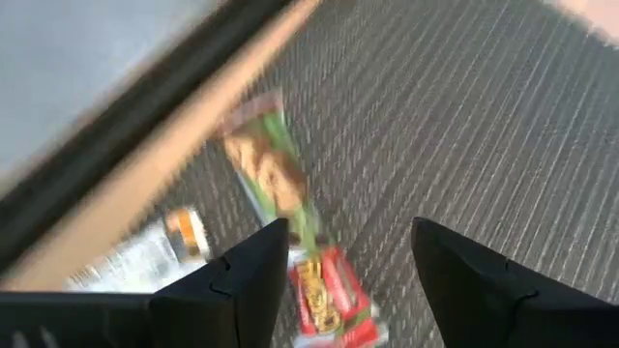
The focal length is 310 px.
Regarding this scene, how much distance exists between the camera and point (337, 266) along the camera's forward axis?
141 mm

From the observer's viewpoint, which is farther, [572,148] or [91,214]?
[572,148]

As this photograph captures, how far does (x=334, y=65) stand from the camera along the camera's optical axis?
0.19 metres

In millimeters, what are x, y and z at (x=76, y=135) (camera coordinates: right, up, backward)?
(-116, 20, -152)

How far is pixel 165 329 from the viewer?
0.04 metres

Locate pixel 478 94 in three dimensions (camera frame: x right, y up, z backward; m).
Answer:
(0.106, 0.053, -0.199)

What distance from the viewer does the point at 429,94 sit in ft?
0.64

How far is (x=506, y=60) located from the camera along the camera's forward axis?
8.23 inches

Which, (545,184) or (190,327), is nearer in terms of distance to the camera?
(190,327)

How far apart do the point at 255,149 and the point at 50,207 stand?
0.319 ft

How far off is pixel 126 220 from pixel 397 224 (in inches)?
5.42

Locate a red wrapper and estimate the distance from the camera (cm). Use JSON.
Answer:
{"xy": [331, 302], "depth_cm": 13.6}

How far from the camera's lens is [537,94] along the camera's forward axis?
20.5 centimetres

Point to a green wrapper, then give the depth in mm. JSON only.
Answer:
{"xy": [276, 179], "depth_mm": 146}

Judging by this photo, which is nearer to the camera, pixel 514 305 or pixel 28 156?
pixel 514 305

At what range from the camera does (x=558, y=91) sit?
0.681 ft

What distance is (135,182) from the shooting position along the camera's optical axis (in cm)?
15.6

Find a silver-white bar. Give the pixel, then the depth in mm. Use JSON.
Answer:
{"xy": [145, 253], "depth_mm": 146}

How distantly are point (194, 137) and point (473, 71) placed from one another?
17.9 centimetres

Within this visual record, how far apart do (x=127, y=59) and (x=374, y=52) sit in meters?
0.14
